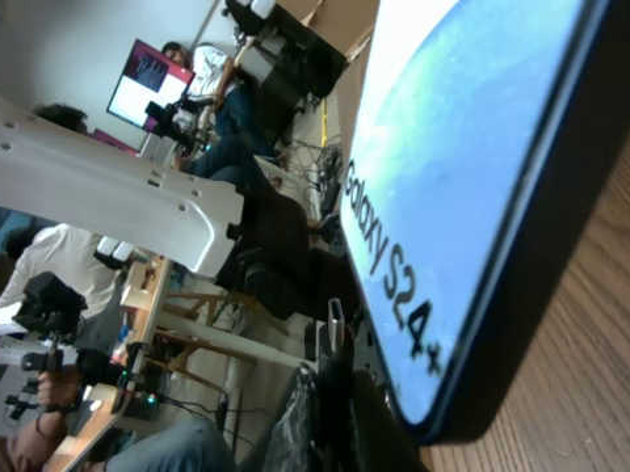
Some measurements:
I want to know how far the spot at [71, 269] is from the camera. Give it in millimetres. Around 2287mm.
depth from camera for the spot at [12, 333]
Give it in millimetres. Around 1172mm.
How do the spot at [610, 407] and the spot at [297, 79] compare, which is closer to the camera? The spot at [610, 407].
need distance the spot at [252, 190] to the spot at [297, 79]
Give it in millimetres. Around 3542mm.
Tell me the distance between the camera and the spot at [339, 93]. Give it in millimetres. Around 804mm.
For this image, determine the depth of the spot at [587, 439]. Give it in millimetres. Around 219mm.
